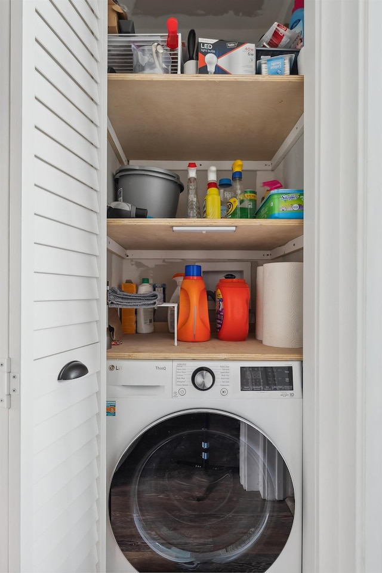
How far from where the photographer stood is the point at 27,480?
687 millimetres

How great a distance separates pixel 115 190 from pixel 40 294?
829 millimetres

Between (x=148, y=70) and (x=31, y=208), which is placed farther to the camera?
(x=148, y=70)

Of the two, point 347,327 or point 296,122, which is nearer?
point 347,327

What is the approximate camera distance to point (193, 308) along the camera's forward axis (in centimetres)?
137

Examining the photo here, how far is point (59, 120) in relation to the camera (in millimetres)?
825

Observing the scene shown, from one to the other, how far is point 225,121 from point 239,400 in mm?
1090

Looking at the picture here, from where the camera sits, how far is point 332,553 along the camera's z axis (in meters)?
0.94

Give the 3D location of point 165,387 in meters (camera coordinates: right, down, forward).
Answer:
(-0.08, 0.33, 1.13)

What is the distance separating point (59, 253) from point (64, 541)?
2.36 ft

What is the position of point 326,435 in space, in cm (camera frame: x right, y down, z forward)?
(39, 43, 99)

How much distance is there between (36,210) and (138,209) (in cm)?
51

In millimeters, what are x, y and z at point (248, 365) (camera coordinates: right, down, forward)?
(191, 265, 1148)

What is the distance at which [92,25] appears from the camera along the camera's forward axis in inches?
40.1

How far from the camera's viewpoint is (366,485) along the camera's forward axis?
2.74ft

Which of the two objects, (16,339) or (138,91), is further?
(138,91)

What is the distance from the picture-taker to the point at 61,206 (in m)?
0.84

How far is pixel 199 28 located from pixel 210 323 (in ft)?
4.87

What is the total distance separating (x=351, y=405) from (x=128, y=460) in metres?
0.71

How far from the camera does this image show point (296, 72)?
50.0 inches

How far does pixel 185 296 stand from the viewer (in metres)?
1.40

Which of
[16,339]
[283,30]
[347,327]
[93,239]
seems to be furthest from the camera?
[283,30]

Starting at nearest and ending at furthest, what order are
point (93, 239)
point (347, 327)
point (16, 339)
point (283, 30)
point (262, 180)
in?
point (16, 339) → point (347, 327) → point (93, 239) → point (283, 30) → point (262, 180)
